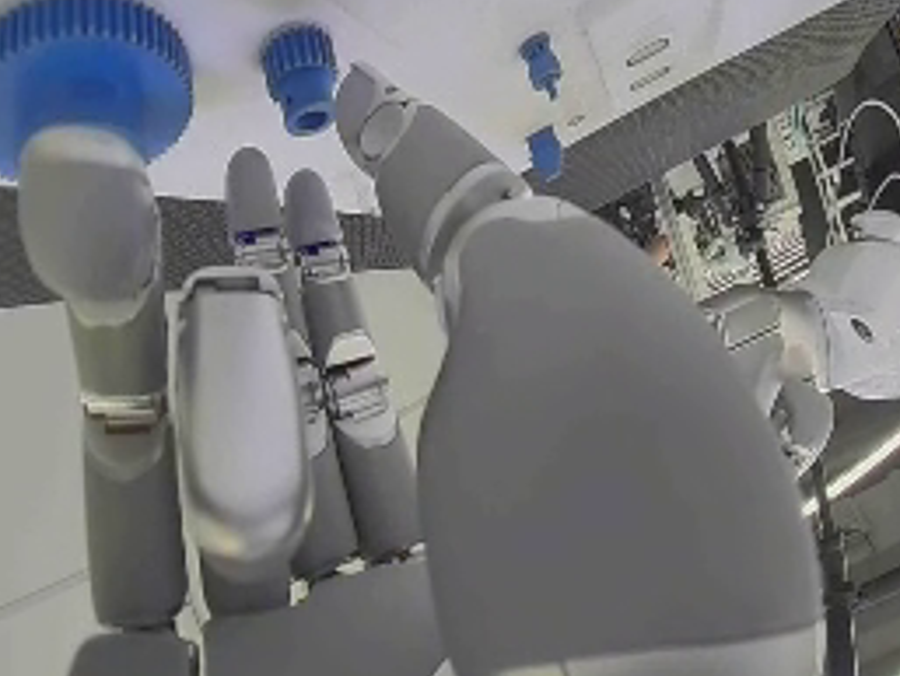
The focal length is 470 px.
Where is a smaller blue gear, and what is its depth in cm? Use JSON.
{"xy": [299, 64], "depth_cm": 12.2}
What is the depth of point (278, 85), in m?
0.124
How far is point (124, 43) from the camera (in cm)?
8.7
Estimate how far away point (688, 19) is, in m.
0.202
